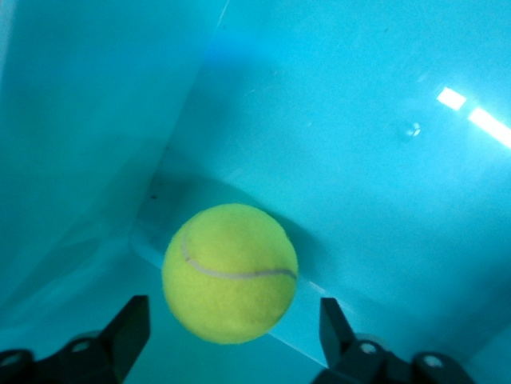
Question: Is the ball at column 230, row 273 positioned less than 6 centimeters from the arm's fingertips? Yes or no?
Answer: yes

